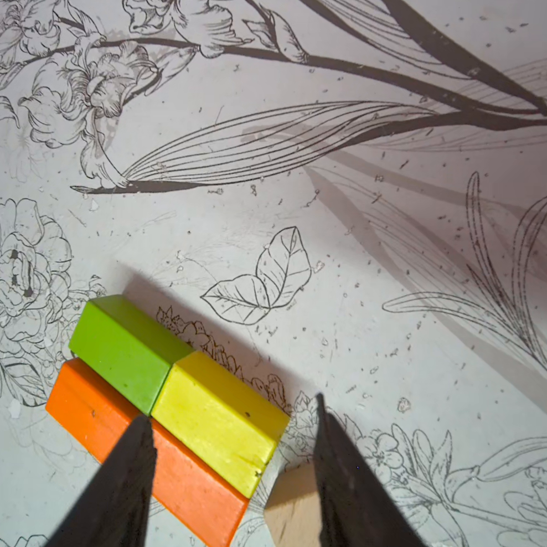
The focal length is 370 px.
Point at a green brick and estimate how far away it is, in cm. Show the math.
Location: (124, 345)
Edges: (81, 315), (165, 378)
Span in pixels = sqrt((165 - 81)^2 + (378 - 315)^2) = 105 px
True span: about 5.8 cm
Depth = focal length * true span / span in pixels = 370 * 5.8 / 105 = 20.4 cm
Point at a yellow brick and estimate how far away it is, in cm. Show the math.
Location: (209, 407)
Edges: (166, 379), (270, 458)
Span in pixels = sqrt((270 - 166)^2 + (458 - 379)^2) = 131 px
True span: about 5.9 cm
Depth = focal length * true span / span in pixels = 370 * 5.9 / 131 = 16.7 cm
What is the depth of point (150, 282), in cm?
23.0
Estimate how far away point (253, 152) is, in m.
0.212
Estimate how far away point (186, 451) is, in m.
0.183
